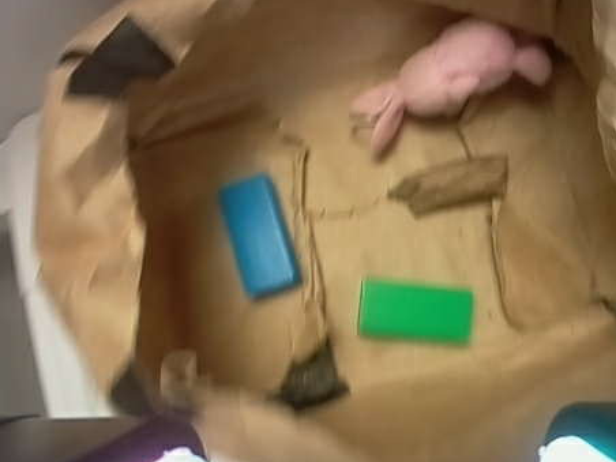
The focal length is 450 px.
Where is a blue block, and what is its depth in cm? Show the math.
Pixel: (250, 202)
Edge pixels: (243, 179), (275, 292)
Size in pixels = √((275 - 243)² + (292 - 179)²) = 117 px
True size ≈ 6.4 cm
Distance from the camera = focal length · true size / size in pixels = 450 · 6.4 / 117 = 24.6 cm
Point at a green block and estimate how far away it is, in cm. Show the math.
Pixel: (398, 311)
Edge pixels: (360, 307), (472, 315)
Size in pixels = √((472 - 360)² + (315 - 307)²) = 112 px
True size ≈ 6.1 cm
Distance from the camera = focal length · true size / size in pixels = 450 · 6.1 / 112 = 24.5 cm
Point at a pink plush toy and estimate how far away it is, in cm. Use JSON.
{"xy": [477, 55], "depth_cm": 21.7}
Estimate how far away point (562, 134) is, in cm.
25.2
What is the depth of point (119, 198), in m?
0.158
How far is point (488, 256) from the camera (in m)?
0.259
